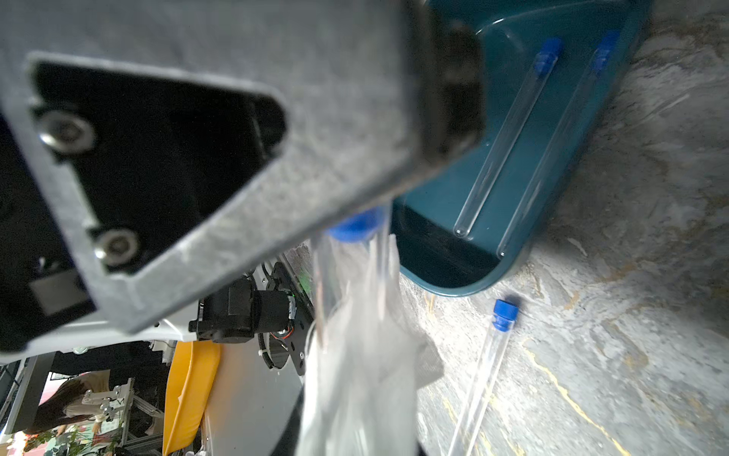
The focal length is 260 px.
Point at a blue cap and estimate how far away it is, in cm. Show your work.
Location: (505, 311)
Edges: (498, 330), (508, 302)
Apparent size = √((508 - 498)² + (330 - 302)²) = 30 px
Actual size ≈ 2.1 cm
Depth = focal length × actual size / apparent size = 260 × 2.1 / 30 = 18.2 cm
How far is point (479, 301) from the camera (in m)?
0.219
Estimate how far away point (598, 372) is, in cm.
15.8
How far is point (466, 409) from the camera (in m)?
0.211
